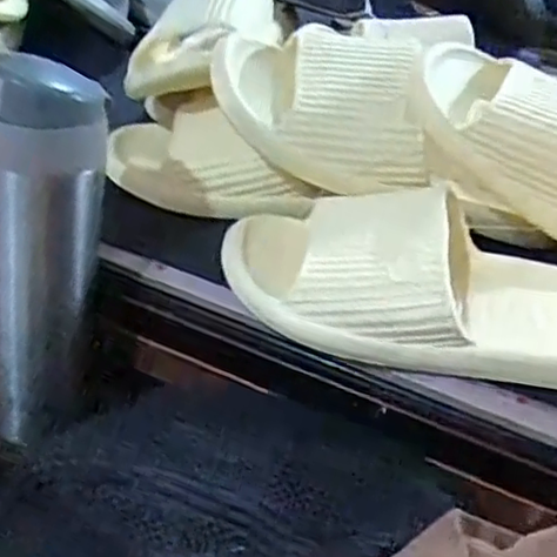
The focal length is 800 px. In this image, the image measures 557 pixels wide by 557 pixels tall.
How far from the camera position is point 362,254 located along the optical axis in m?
0.44

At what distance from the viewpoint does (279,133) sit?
19.12 inches

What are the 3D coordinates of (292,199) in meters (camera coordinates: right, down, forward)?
(0.009, -0.051, 0.508)

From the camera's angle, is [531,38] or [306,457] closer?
[306,457]

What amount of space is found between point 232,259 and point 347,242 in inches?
2.61

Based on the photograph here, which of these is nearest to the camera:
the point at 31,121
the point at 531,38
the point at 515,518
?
the point at 31,121

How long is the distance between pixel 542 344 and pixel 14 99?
0.30m

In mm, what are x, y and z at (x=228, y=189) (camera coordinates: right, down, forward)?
(-33, -58, 522)

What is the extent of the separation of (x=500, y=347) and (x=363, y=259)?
85mm

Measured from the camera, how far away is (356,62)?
0.49m

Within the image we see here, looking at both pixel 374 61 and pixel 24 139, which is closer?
pixel 24 139

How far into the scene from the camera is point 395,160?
1.574 ft

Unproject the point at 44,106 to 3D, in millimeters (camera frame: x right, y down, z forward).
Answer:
(-117, -86, 399)

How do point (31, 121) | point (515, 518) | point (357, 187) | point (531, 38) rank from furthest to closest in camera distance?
point (531, 38) → point (357, 187) → point (515, 518) → point (31, 121)

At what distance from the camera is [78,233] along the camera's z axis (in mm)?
453

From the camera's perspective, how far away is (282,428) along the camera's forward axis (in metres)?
0.49

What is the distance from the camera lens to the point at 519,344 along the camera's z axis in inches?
16.66

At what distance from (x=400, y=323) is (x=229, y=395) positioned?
0.14 m

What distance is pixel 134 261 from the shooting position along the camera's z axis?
1.650ft

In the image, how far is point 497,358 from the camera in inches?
16.52

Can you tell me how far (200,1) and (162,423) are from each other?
44.9 cm

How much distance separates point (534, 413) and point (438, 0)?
462 mm

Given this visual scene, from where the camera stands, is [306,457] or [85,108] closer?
[85,108]
